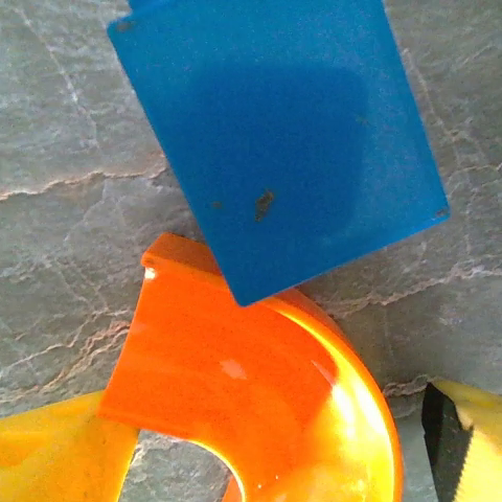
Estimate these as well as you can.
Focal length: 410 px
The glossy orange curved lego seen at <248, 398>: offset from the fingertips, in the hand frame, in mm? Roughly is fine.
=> 6 millimeters to the left / 12 millimeters up / 11 millimeters back.
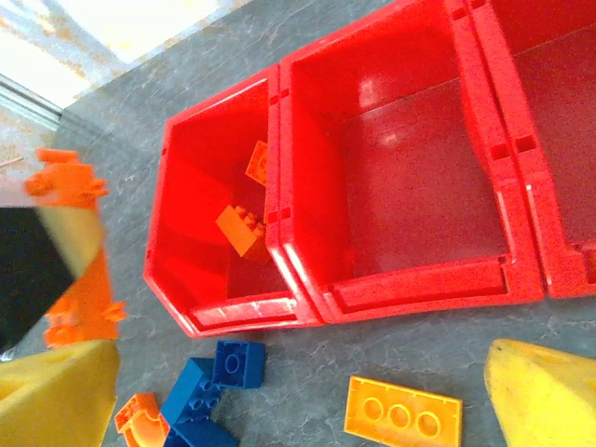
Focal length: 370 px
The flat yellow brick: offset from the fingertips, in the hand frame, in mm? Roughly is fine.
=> 57 millimeters to the right / 113 millimeters down / 69 millimeters forward.
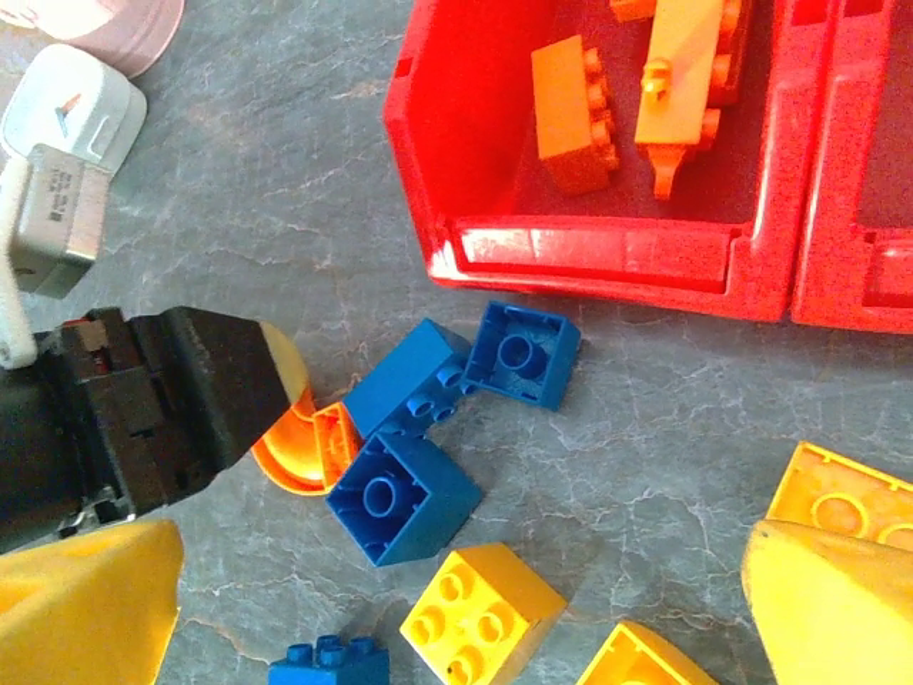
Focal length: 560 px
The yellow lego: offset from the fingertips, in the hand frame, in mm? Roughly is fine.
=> 5 millimeters to the right / 70 millimeters down / 41 millimeters forward.
